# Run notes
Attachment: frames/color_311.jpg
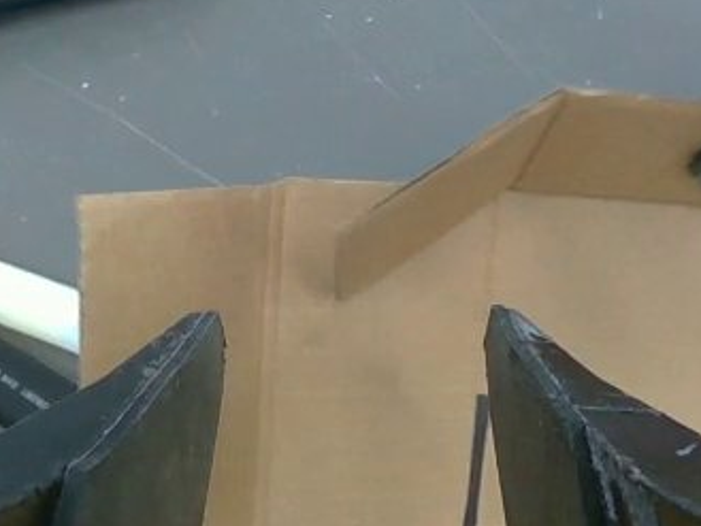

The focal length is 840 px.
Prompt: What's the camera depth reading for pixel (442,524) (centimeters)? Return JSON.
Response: {"estimate_cm": 23.1}

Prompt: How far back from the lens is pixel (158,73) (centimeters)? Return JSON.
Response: {"estimate_cm": 40.6}

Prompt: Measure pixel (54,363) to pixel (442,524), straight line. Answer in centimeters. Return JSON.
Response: {"estimate_cm": 17.1}

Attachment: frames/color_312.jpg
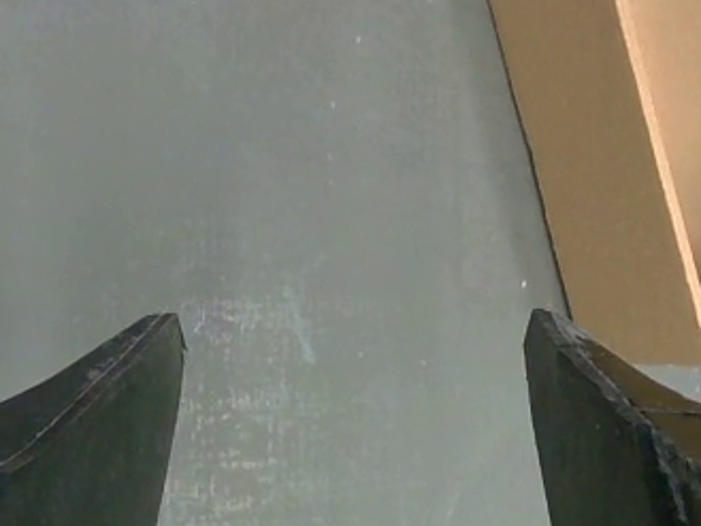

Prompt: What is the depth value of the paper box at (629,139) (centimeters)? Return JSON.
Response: {"estimate_cm": 29.4}

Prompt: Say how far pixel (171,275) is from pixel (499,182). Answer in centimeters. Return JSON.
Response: {"estimate_cm": 14.1}

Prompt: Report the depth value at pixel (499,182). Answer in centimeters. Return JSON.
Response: {"estimate_cm": 33.1}

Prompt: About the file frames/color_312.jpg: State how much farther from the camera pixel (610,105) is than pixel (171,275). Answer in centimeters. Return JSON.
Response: {"estimate_cm": 4.0}

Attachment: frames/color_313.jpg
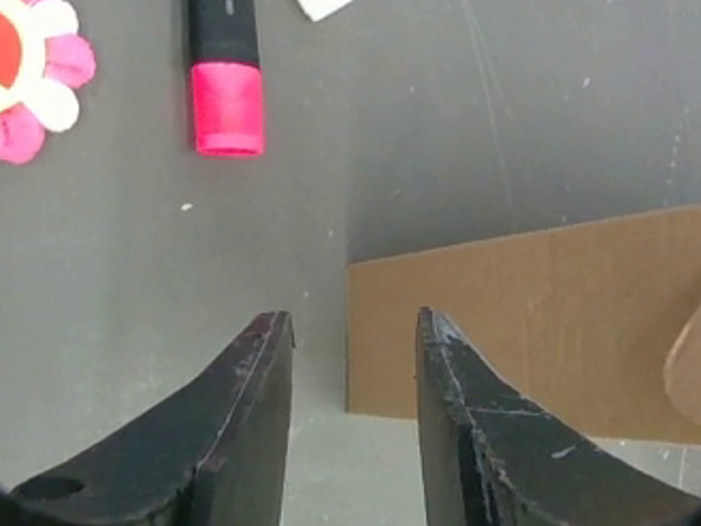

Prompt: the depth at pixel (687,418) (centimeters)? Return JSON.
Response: {"estimate_cm": 20.2}

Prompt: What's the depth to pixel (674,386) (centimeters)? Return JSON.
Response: {"estimate_cm": 20.6}

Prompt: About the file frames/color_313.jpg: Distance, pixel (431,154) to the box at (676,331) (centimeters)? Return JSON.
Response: {"estimate_cm": 18.0}

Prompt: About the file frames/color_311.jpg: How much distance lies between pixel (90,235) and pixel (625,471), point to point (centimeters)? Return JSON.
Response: {"estimate_cm": 14.1}

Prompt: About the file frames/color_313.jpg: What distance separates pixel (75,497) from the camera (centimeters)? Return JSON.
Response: {"estimate_cm": 7.3}

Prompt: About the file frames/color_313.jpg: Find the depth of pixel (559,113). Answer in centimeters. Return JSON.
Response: {"estimate_cm": 42.3}

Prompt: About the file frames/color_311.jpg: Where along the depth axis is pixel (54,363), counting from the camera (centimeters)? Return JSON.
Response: {"estimate_cm": 32.3}

